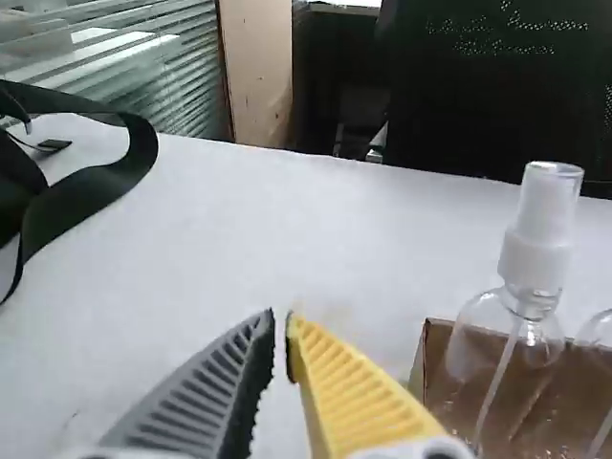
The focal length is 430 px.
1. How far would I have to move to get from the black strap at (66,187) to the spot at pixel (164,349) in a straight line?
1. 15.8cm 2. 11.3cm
1
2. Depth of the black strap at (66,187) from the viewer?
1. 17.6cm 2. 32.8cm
2
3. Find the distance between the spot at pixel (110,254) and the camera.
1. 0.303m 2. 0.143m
1
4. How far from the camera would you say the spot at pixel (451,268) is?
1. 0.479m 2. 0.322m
2
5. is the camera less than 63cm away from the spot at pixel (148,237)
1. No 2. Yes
2
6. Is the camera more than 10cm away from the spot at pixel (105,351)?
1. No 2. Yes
2
